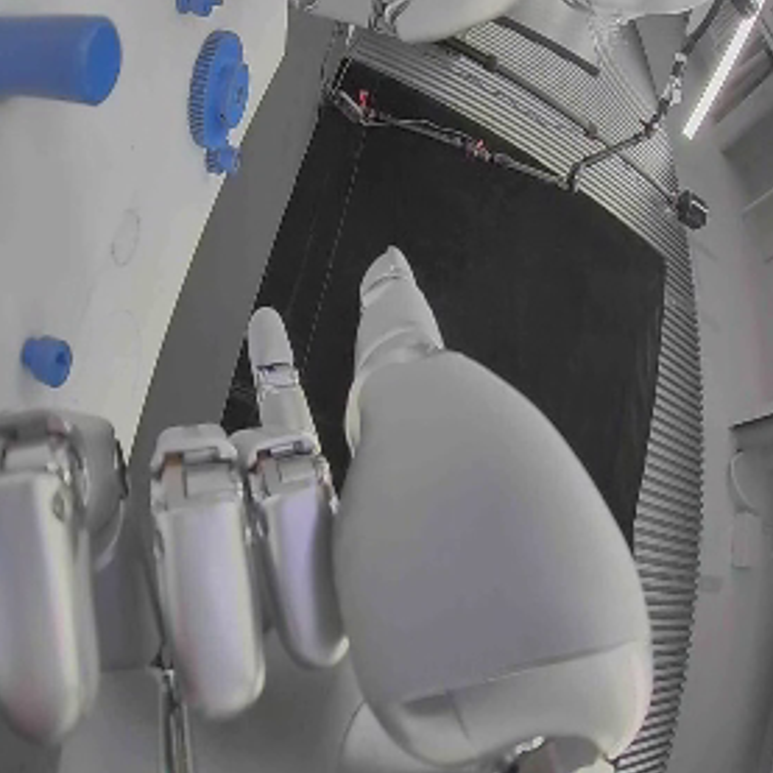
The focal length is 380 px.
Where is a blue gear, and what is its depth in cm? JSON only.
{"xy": [219, 93], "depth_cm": 18.5}
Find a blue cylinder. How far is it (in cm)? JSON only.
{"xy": [82, 51], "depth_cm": 4.9}
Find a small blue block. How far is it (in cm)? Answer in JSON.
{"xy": [46, 358], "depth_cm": 9.2}
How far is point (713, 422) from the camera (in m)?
1.375
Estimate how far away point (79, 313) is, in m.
0.134
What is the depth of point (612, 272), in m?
1.137
